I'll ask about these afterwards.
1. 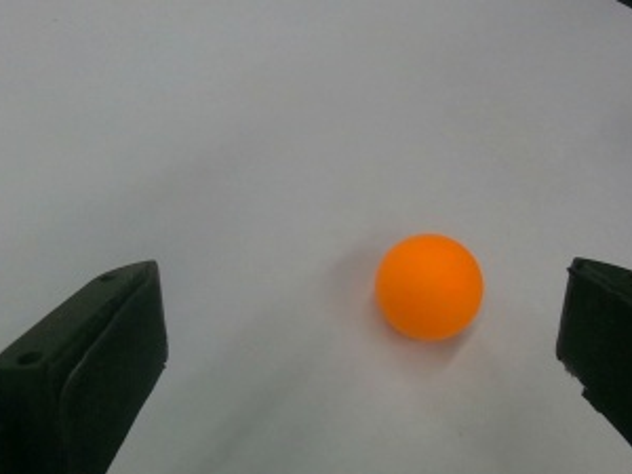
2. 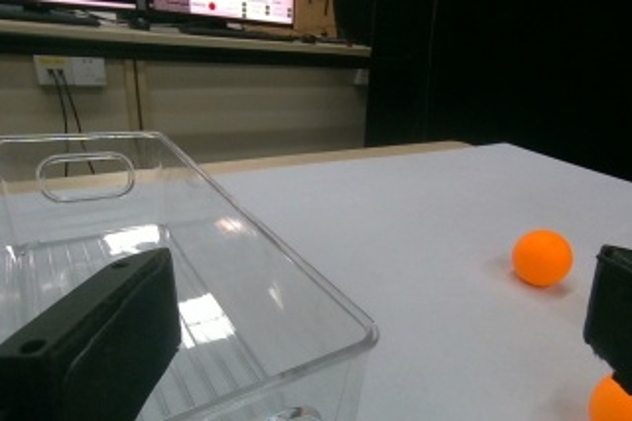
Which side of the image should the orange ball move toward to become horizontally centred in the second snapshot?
Left.
